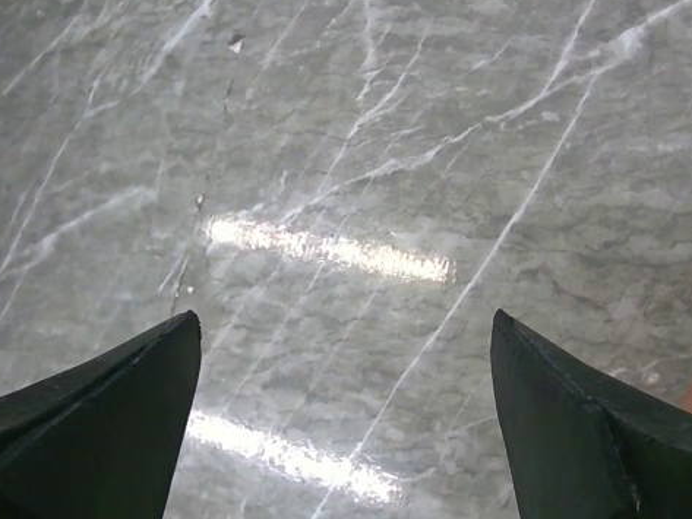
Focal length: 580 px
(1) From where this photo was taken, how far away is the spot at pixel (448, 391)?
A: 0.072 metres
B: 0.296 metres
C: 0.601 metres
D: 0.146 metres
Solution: B
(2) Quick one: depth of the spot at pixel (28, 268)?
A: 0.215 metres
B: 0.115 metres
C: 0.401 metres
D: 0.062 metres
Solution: C
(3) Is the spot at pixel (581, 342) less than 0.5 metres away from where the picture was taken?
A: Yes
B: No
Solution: A
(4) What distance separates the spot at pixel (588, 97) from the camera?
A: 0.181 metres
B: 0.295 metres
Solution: B
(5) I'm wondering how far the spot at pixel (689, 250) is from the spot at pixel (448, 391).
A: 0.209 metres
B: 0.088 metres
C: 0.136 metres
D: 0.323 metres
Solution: C
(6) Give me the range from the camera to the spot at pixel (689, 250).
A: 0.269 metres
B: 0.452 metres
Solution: A
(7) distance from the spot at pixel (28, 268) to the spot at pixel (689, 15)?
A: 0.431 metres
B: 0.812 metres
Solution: A
